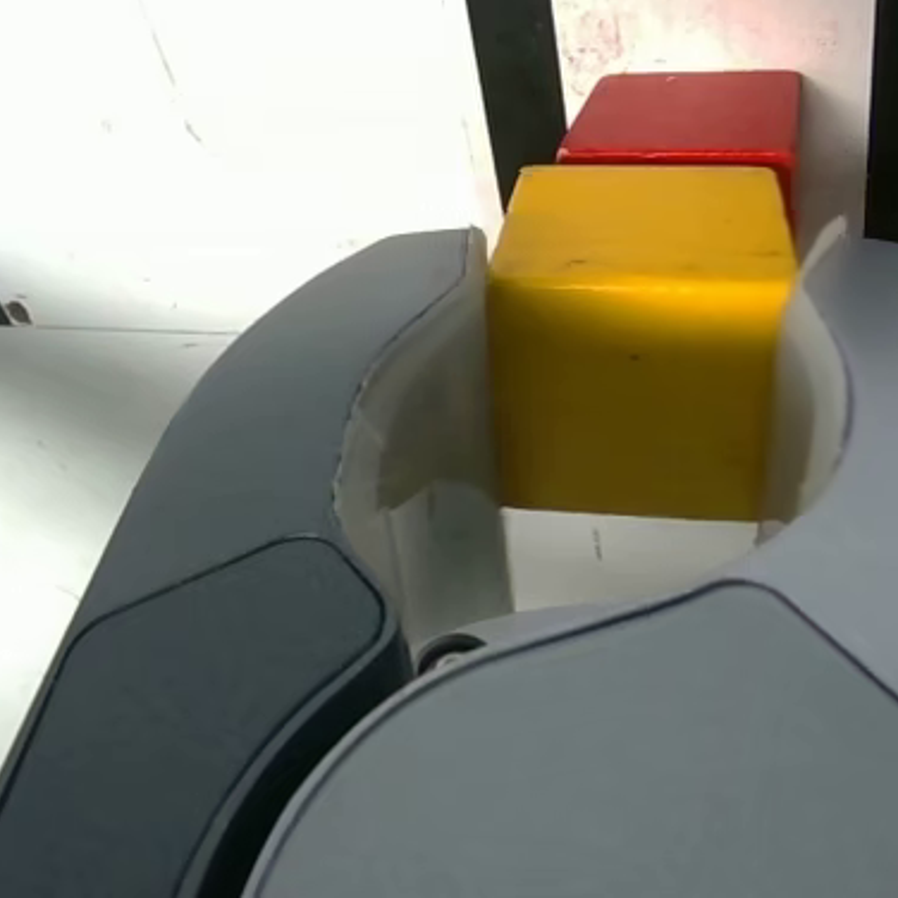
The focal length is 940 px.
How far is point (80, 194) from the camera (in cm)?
25.4
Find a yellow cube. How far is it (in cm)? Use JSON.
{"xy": [641, 278], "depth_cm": 11.4}
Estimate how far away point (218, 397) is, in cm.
9.3
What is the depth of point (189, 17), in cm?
21.4
